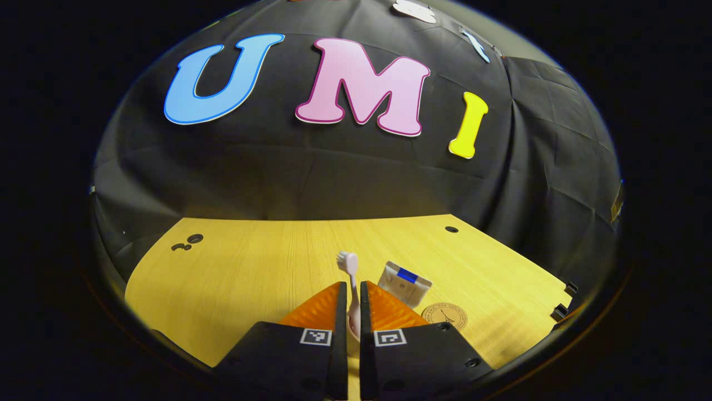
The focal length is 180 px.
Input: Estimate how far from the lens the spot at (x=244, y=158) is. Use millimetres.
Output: 374 millimetres
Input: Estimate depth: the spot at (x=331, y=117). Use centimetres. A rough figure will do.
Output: 38 centimetres
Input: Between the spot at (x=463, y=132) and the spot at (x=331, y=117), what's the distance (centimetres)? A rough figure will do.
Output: 46 centimetres
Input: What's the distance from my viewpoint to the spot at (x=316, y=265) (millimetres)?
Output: 349 millimetres
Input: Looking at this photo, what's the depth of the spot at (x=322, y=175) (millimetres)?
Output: 465 millimetres
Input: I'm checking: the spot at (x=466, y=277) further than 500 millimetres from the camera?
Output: no
